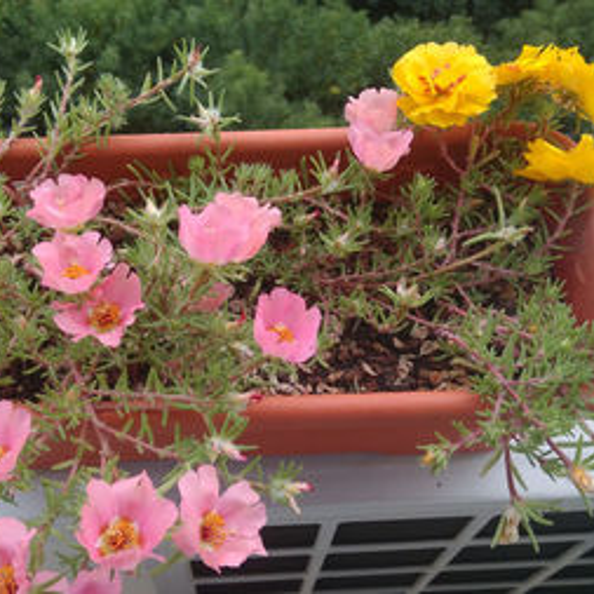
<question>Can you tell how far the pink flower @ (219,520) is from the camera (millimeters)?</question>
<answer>672 mm.</answer>
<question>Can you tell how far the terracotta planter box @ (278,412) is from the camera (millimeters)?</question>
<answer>768 mm.</answer>
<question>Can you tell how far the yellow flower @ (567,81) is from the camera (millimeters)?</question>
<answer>801 mm.</answer>
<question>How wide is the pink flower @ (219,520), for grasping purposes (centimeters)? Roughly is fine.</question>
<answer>5 cm.</answer>
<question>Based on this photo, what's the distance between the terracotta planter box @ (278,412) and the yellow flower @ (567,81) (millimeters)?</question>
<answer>264 mm.</answer>
